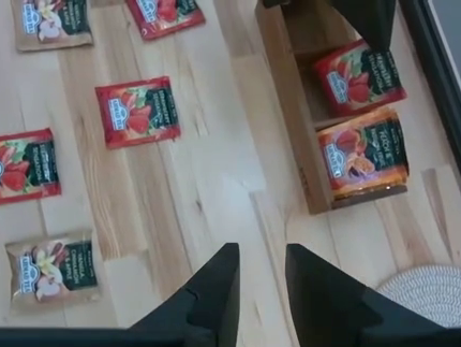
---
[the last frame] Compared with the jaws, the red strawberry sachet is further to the left in the image.
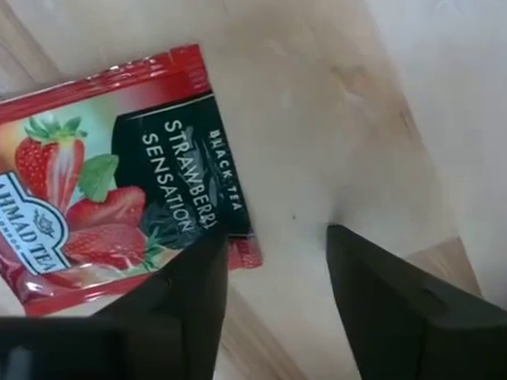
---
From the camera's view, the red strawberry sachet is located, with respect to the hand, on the left.
